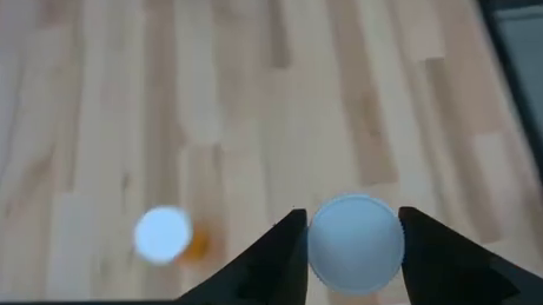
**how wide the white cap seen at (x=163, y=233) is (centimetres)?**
Roughly 4.8 cm.

